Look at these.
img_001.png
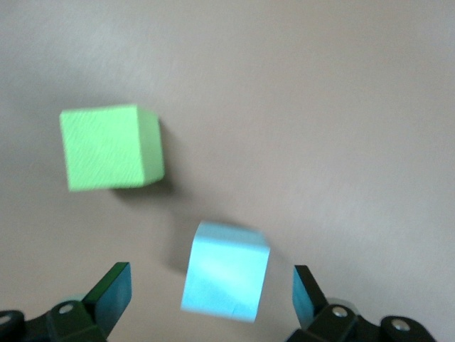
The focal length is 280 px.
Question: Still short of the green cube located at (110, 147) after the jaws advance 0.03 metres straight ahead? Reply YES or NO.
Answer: YES

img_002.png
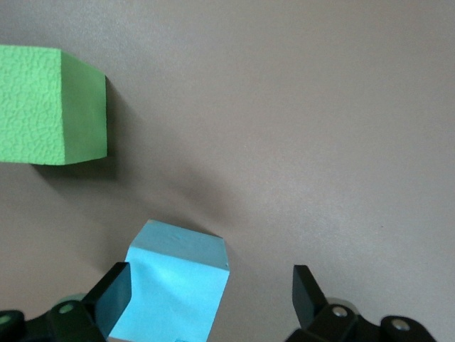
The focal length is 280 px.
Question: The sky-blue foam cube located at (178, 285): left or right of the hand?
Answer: left

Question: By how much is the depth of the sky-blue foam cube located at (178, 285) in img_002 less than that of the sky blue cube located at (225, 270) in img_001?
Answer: 0.055 metres

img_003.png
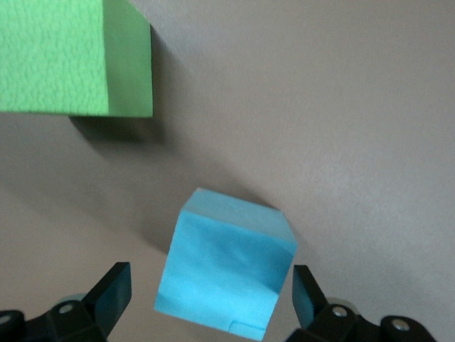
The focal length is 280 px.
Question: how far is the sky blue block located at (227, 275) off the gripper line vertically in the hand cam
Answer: up by 0.014 metres

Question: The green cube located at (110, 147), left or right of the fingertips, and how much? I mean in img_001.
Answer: left by 0.081 metres

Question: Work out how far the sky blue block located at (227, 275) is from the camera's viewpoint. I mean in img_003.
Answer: 0.138 metres

